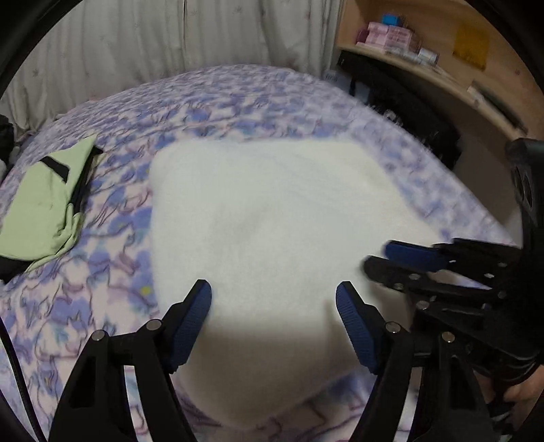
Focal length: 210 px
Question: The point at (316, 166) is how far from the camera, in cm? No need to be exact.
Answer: 24

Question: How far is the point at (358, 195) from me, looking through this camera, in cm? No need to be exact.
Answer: 21

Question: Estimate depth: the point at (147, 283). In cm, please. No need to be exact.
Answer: 19

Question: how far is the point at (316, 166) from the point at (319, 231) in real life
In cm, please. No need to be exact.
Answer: 11

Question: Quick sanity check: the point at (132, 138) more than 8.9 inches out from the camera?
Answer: yes

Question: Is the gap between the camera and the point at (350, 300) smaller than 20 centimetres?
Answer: yes

